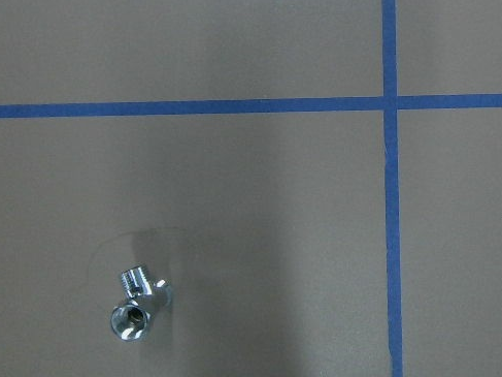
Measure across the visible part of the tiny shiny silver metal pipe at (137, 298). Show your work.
Real span ≈ 3.8 cm
Edge pixels: (113, 330), (151, 281)
Span in the image = sqrt((151 - 113)^2 + (330 - 281)^2) = 62 px
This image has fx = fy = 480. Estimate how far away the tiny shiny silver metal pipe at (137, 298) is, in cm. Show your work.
Distance from the camera = focal length * real span / span in the image = 480 * 3.8 / 62 = 29.4 cm
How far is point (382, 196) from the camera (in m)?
0.354
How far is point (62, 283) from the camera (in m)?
0.359
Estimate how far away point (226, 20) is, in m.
0.360
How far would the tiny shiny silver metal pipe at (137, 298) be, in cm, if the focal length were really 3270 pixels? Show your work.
Distance from the camera = focal length * real span / span in the image = 3270 * 3.8 / 62 = 200.4 cm
